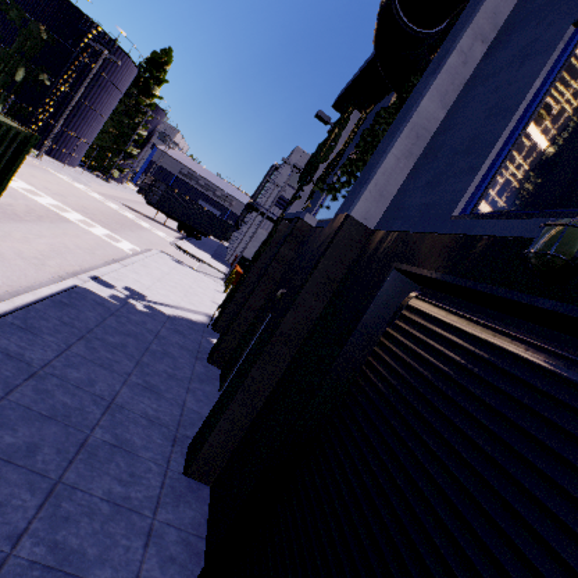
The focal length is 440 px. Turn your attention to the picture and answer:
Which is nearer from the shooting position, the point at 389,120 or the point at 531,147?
the point at 531,147

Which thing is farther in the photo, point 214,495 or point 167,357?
point 167,357

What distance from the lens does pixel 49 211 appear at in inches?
874

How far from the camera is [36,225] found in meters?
18.5

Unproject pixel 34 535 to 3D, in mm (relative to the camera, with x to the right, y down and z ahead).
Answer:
(-2571, 2536, 5017)

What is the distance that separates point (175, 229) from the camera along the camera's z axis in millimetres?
51778

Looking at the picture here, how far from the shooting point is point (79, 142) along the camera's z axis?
42589 mm

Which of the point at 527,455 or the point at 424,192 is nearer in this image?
the point at 527,455

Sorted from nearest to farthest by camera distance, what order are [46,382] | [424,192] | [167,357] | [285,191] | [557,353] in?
1. [557,353]
2. [424,192]
3. [46,382]
4. [167,357]
5. [285,191]

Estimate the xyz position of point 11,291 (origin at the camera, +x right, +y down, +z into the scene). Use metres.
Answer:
(-6.21, 0.04, 11.15)

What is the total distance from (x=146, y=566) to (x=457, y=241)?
5.00 m

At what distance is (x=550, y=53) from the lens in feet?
15.2

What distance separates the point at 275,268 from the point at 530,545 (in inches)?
441

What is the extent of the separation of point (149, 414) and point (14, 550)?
12.9ft

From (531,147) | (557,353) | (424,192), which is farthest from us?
(424,192)

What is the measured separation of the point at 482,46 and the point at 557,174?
4657mm

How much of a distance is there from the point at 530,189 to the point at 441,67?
4172 millimetres

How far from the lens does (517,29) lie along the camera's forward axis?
6.08 metres

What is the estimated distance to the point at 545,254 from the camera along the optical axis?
8.80ft

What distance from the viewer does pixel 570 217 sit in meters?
2.89

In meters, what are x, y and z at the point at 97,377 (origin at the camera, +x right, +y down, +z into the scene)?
(-3.51, 1.65, 8.99)

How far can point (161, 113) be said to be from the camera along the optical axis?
66.5m

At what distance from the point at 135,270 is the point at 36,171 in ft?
58.4
